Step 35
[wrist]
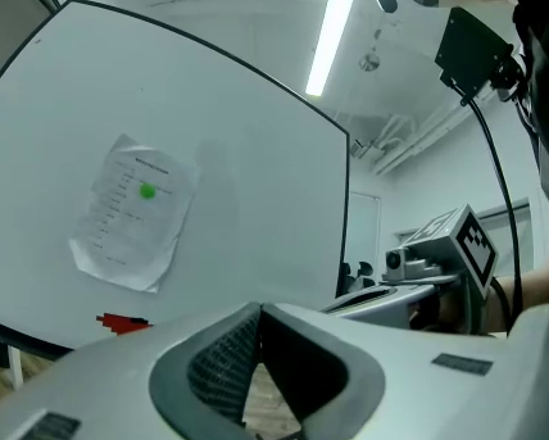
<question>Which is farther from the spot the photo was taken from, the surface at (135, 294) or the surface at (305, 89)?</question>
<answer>surface at (305, 89)</answer>
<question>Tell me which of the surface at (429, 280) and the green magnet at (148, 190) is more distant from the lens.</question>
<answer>green magnet at (148, 190)</answer>
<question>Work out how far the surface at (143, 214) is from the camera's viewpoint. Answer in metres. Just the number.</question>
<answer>0.347</answer>
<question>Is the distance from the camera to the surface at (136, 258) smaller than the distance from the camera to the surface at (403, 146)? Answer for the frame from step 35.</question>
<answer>Yes.</answer>
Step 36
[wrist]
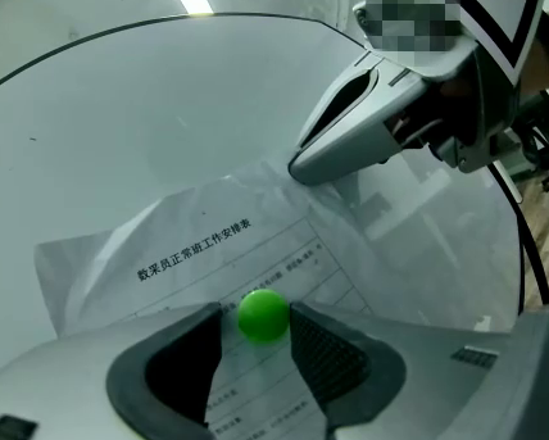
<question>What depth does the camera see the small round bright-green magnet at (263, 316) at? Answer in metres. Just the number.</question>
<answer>0.101</answer>
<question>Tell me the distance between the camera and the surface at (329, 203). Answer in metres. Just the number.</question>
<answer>0.153</answer>
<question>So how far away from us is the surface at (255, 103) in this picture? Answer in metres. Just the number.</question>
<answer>0.181</answer>
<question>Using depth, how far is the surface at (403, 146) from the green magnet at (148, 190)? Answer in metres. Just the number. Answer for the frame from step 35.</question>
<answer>3.140</answer>
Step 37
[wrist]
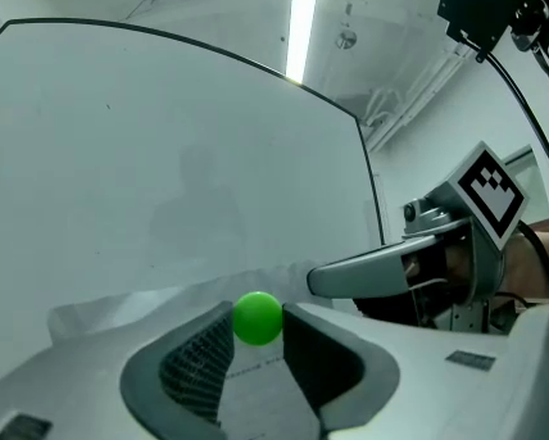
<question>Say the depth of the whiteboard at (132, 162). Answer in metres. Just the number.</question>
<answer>0.251</answer>
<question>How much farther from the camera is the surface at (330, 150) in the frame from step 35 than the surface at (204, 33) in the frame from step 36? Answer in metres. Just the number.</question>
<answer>0.478</answer>
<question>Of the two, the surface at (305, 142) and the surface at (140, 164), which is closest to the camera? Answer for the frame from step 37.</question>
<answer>surface at (140, 164)</answer>
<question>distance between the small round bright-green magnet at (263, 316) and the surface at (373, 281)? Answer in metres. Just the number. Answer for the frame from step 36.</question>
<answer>0.089</answer>
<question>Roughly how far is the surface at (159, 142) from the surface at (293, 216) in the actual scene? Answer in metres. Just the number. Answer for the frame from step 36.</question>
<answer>0.121</answer>
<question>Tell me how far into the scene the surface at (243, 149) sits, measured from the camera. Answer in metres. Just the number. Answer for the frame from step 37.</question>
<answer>0.374</answer>
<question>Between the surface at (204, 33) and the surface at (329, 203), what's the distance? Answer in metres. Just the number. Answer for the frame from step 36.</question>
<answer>0.349</answer>
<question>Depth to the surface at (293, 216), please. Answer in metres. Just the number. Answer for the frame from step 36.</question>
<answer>0.139</answer>
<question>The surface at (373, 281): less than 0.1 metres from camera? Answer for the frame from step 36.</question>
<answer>No.</answer>
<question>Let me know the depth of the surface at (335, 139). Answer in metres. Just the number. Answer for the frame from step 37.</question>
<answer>0.565</answer>
